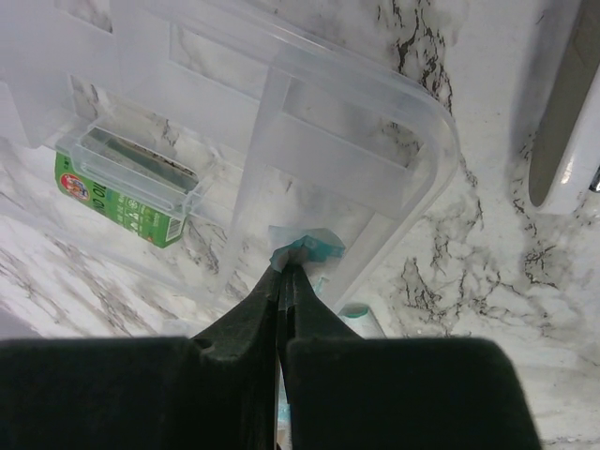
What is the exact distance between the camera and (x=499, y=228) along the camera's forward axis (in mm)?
141

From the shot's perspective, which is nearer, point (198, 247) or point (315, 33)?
point (315, 33)

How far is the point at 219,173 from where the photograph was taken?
16.7cm

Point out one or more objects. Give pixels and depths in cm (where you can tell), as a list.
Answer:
- small teal-edged packet (304, 246): 14.1 cm
- clear lid (374, 112)

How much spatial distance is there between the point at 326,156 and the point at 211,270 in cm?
12.4

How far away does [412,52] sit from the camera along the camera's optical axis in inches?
4.19

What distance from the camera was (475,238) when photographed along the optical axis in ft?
0.485

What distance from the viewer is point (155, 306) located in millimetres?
301

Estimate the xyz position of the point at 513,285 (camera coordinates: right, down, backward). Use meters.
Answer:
(0.092, 0.026, -0.160)

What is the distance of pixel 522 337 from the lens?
0.183 m

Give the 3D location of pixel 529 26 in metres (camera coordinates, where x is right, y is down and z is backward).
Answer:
(0.059, -0.051, -0.094)

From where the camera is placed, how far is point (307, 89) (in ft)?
0.410

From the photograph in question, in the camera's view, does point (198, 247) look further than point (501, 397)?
Yes

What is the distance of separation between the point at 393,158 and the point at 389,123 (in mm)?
14

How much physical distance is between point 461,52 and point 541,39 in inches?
0.75

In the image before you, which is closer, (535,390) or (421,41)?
(421,41)

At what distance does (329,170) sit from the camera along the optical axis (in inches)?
5.75
